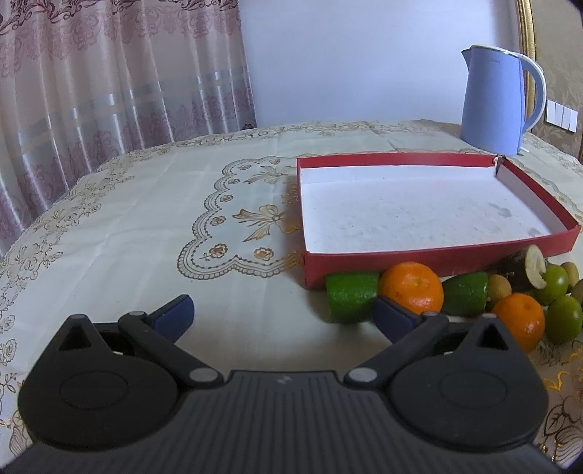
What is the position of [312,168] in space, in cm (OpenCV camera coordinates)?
(3.7, -8.1, 34.6)

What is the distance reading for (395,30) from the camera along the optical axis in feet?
2.68

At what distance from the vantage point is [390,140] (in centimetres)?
48.1

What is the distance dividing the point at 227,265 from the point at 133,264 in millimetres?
103

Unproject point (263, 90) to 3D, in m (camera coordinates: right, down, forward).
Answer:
(-0.102, -0.690, 1.205)

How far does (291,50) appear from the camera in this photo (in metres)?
1.04

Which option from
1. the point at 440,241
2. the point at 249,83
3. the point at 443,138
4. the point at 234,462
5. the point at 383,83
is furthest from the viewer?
the point at 249,83

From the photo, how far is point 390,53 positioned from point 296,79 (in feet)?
1.48

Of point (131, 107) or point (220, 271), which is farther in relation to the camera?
point (131, 107)

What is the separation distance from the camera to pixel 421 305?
142 mm

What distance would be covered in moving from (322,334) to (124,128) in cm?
90.1

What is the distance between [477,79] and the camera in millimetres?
390

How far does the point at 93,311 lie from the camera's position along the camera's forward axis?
19.0 cm

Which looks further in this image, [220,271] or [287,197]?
[287,197]

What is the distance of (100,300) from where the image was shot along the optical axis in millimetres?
201

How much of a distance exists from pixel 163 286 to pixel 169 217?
0.12 meters

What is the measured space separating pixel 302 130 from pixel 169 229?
38.4 cm

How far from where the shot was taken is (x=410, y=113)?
1.01m

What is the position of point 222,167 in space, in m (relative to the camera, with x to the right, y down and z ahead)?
(-0.102, -0.104, 0.430)

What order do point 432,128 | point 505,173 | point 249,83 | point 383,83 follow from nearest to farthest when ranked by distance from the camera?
point 505,173, point 432,128, point 383,83, point 249,83

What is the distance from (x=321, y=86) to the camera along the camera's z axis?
1.10m

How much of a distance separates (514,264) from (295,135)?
465 millimetres
